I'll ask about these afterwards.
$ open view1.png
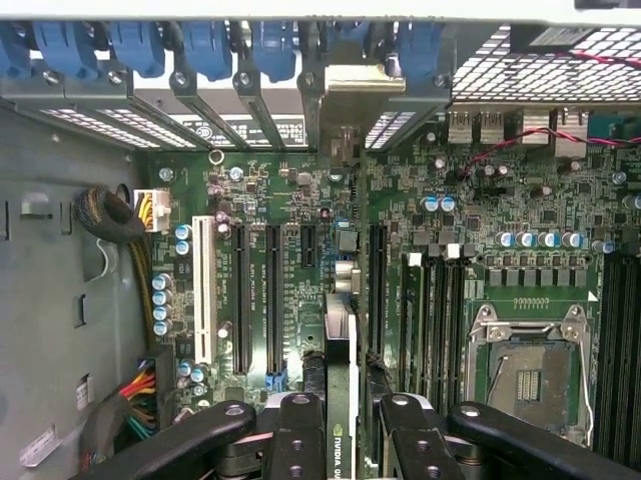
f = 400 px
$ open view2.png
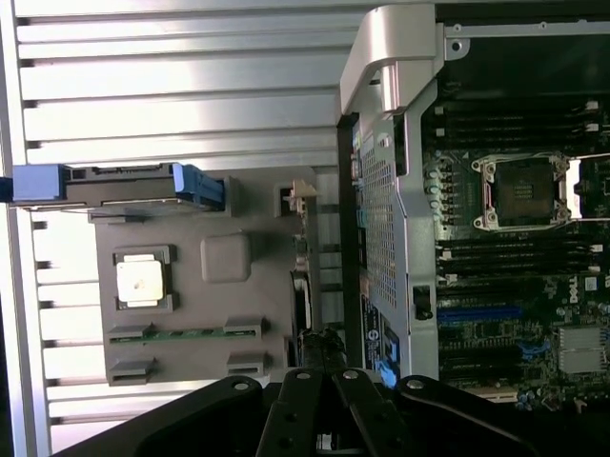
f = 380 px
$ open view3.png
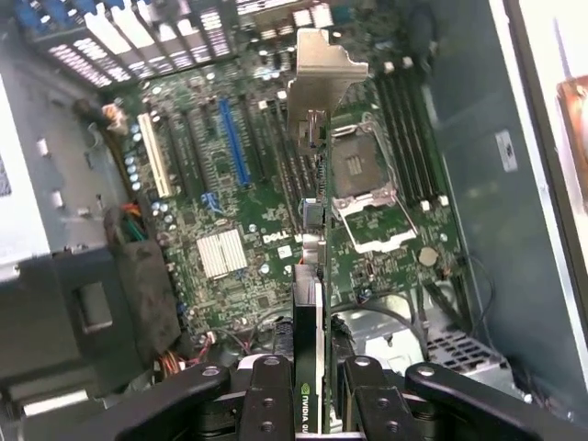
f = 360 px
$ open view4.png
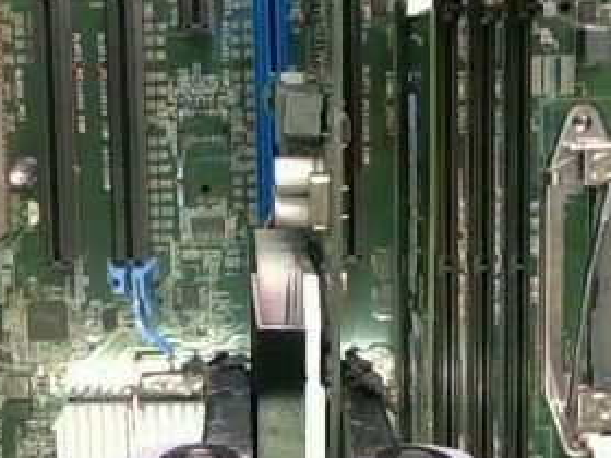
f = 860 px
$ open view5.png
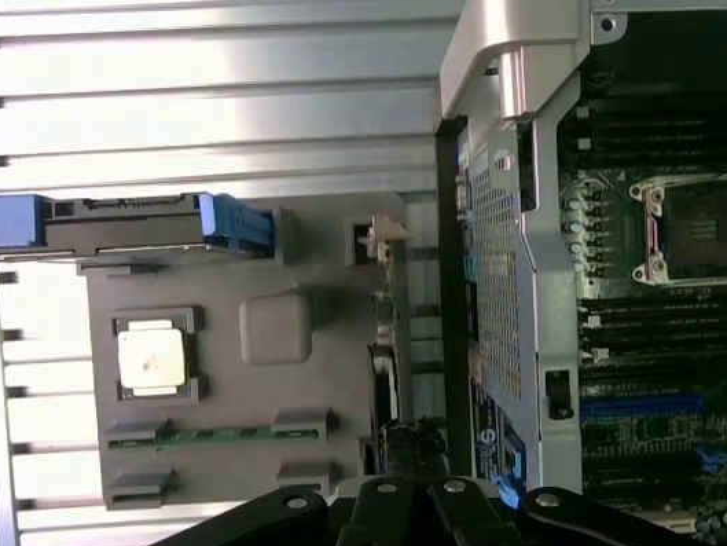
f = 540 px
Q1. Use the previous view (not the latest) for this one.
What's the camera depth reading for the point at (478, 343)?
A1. Approx. 257 mm.

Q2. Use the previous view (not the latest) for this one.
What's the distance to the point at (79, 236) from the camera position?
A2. Approx. 245 mm.

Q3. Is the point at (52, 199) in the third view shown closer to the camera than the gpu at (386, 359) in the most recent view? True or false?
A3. True.

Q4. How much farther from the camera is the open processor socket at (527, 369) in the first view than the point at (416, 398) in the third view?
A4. 147 mm.

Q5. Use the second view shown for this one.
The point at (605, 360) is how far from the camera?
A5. Approx. 368 mm.

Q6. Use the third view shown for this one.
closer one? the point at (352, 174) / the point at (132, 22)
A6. The point at (132, 22).

